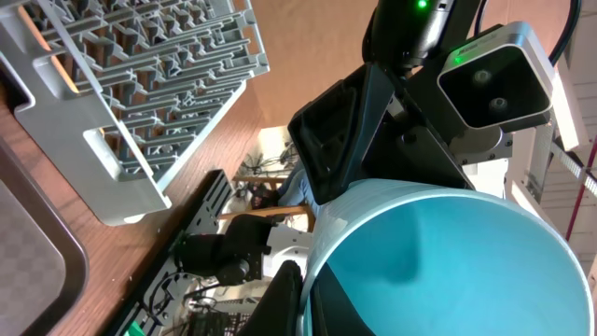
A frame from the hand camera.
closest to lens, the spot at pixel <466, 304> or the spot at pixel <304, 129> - the spot at pixel <466, 304>
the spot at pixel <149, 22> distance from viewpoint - 18.0 inches
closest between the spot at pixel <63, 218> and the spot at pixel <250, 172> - the spot at pixel <63, 218>
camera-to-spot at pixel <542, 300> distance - 3.5 inches
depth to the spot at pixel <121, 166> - 12.9 inches
